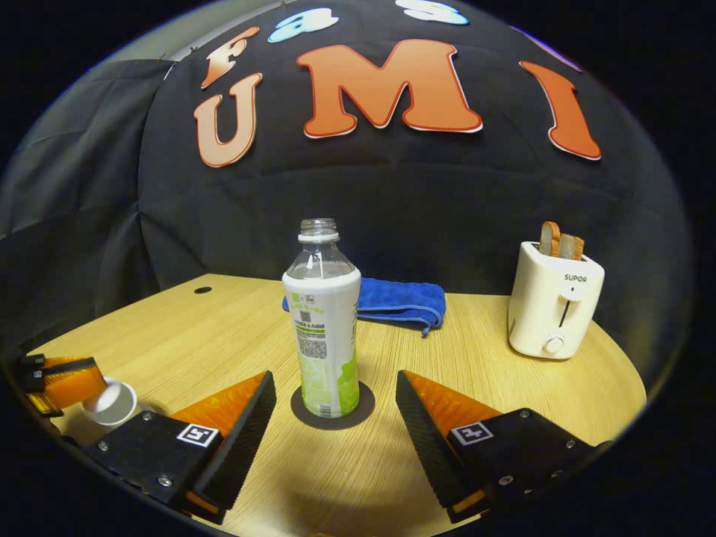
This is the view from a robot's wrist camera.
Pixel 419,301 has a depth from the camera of 387 millimeters.
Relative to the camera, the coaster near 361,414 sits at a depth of 202 millimeters.
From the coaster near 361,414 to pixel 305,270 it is 178 millimeters.
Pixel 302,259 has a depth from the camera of 158 millimeters.
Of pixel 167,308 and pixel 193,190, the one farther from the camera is pixel 193,190.
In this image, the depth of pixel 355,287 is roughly 160 millimeters.
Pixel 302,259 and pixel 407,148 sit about 417 millimeters from each other.
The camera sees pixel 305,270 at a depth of 151 millimeters.
